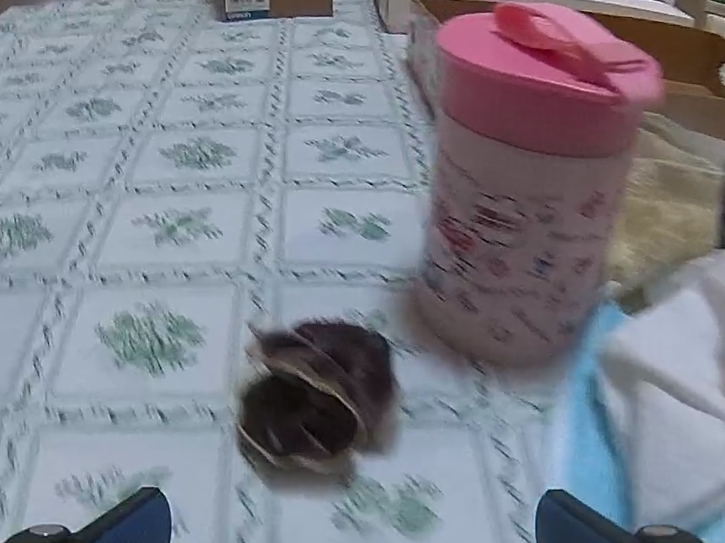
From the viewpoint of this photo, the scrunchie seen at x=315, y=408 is 22.1 cm away.
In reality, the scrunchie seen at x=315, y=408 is 6.0 cm wide.
